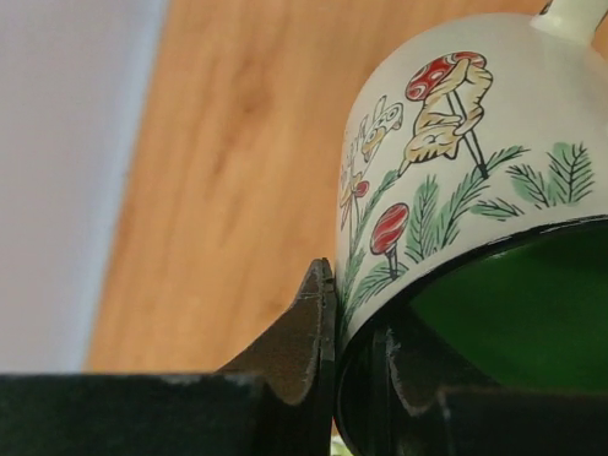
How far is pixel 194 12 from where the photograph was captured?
48.0cm

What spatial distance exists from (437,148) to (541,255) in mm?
60

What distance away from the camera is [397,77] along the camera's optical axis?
14.0cm

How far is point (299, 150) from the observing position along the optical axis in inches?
15.39

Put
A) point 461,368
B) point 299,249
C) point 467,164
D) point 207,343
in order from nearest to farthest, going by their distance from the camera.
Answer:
point 461,368
point 467,164
point 299,249
point 207,343

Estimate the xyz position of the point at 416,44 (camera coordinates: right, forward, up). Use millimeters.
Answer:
(32, 147, 52)

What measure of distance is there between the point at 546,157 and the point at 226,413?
0.08m

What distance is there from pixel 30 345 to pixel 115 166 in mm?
210

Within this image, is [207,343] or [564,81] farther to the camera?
[207,343]

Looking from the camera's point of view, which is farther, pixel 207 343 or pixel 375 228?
pixel 207 343

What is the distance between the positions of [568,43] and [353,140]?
62 mm

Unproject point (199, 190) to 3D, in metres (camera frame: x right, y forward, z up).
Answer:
(-0.090, 0.473, 0.033)

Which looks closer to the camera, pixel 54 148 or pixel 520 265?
pixel 520 265

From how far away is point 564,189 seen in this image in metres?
0.09

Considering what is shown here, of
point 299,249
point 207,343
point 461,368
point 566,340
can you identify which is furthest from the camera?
point 207,343

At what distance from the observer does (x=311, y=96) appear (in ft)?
1.26

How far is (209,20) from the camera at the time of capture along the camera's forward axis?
0.47 m

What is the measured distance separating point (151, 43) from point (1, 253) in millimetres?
250

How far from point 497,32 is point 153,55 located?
1.476 feet

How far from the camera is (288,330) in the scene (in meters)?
0.10

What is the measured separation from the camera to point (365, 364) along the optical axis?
0.08m

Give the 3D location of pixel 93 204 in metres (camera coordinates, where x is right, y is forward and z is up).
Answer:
(-0.219, 0.582, 0.026)

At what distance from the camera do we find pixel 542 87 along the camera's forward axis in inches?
4.36
